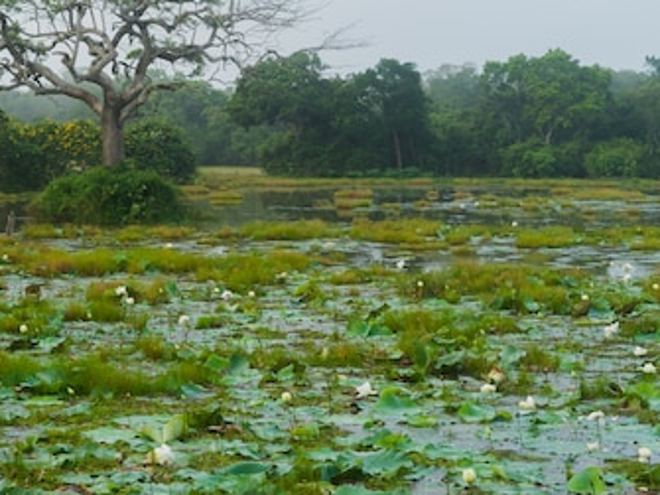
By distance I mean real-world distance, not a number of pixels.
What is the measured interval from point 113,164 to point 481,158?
4829 cm

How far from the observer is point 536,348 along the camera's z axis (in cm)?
843

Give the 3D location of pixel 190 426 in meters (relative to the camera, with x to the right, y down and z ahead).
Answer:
(-0.80, 1.03, 5.69)

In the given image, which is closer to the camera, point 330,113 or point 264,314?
point 264,314

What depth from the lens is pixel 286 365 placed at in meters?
7.61

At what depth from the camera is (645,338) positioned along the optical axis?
923 centimetres

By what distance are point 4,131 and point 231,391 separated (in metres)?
40.8

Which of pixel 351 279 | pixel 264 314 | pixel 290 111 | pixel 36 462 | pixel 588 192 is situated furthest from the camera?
pixel 290 111

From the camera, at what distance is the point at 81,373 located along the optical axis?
6.86 m

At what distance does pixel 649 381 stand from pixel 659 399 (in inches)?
25.9

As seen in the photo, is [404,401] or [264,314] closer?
[404,401]

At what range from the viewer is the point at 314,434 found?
18.6 ft

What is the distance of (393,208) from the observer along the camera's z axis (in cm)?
3346

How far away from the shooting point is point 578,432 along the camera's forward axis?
19.4 ft

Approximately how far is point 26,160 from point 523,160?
36097 mm

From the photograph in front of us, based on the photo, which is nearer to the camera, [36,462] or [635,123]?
[36,462]

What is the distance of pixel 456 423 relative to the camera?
6140mm

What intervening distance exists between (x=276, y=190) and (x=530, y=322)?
41888 millimetres

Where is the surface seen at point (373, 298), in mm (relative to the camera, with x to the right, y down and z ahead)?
(509, 603, 11764)

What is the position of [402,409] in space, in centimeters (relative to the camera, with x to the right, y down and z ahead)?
(46, 103, 637)

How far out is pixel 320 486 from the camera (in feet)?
15.6

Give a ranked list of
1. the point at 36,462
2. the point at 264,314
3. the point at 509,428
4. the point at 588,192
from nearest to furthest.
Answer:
the point at 36,462
the point at 509,428
the point at 264,314
the point at 588,192

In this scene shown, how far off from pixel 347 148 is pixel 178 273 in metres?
55.8
